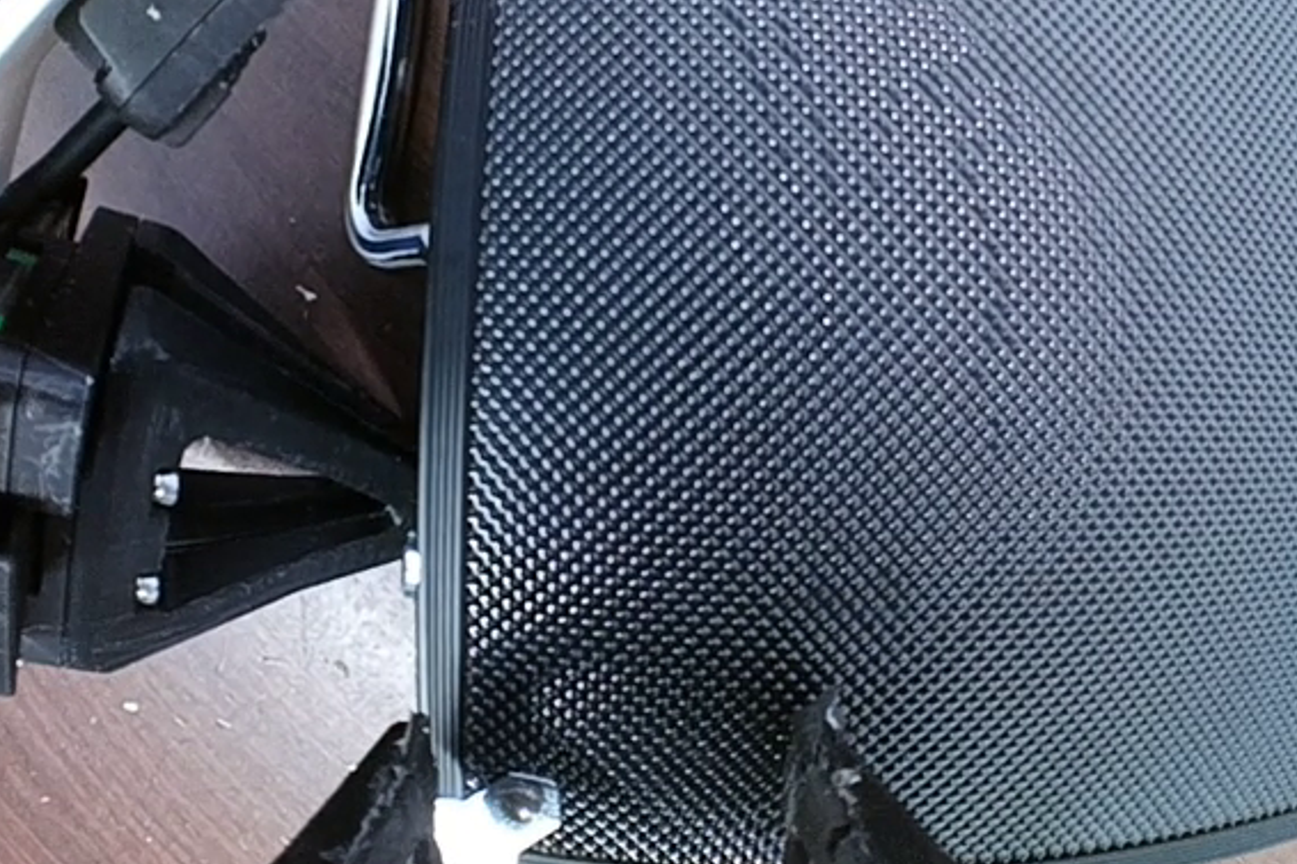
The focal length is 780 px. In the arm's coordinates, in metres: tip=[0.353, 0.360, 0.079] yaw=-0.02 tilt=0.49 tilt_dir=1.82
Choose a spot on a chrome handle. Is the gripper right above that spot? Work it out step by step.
Chrome handle: pixel (388, 246)
Where the gripper would land: (612, 748)
Error right in the picture ≈ -0.051 m
Error up in the picture ≈ 0.079 m
Picture right, in the arm's axes = (cos(yaw), sin(yaw)) = (cos(-0.02), sin(-0.02)) = (1.000, -0.020)
Picture up, in the arm's axes = (-sin(yaw), cos(yaw)) = (0.020, 1.000)
Move = error right · picture right + error up · picture up = -0.051 · (1.000, -0.020) + 0.079 · (0.020, 1.000) = (-0.049, 0.080) m
New position = tip + move = (0.353, 0.360) + (-0.049, 0.080) = (0.304, 0.440) m
Length of the move = √((-0.049)² + 0.080²) = 0.094 m
Lined up (within 0.02 m)? 0.094 ≥ 0.02, so no
